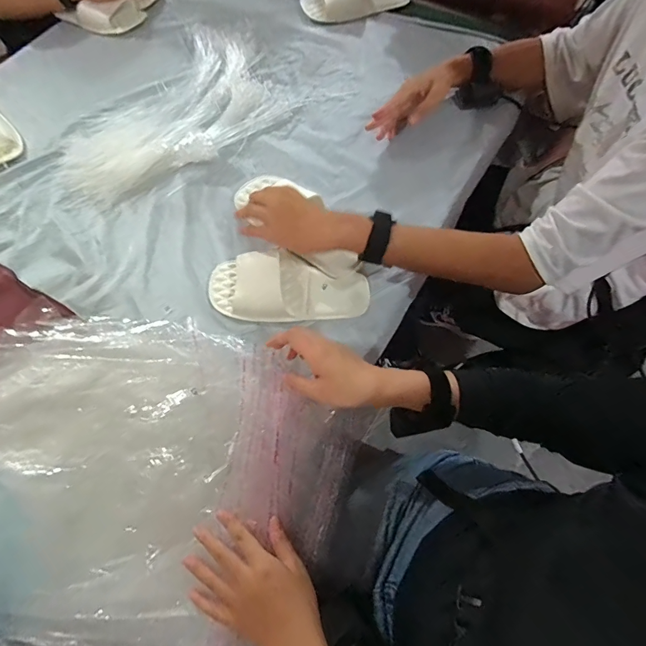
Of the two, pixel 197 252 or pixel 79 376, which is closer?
pixel 79 376

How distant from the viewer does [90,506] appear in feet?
1.471

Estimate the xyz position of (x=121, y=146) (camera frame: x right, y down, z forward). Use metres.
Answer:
(-0.338, -0.296, 0.639)

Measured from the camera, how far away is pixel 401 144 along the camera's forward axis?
638 millimetres

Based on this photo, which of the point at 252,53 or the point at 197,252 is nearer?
the point at 197,252

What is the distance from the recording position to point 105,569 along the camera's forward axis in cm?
41.9

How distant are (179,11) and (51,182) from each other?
0.482 m

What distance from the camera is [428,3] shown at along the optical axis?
0.806m

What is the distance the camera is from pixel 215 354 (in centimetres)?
49.9

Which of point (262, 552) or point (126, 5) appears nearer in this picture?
point (262, 552)

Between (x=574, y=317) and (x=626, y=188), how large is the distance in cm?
32.9

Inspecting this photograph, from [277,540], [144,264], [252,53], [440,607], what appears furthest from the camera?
[252,53]

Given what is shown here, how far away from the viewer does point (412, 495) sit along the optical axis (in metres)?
0.495

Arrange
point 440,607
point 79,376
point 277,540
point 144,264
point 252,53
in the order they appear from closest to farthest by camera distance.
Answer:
1. point 440,607
2. point 277,540
3. point 79,376
4. point 144,264
5. point 252,53

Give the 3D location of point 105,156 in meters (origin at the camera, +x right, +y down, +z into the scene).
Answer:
(-0.364, -0.278, 0.637)

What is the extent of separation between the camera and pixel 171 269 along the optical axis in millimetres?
587

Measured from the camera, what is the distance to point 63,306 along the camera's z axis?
0.561 meters

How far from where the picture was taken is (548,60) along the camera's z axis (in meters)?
0.668

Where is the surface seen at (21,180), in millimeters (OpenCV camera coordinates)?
(-513, -243, 648)

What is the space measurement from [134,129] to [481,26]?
0.719 meters

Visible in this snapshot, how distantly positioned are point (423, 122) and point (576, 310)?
0.424 metres

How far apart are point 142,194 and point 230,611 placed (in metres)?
0.607

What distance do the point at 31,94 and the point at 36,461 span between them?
0.698m
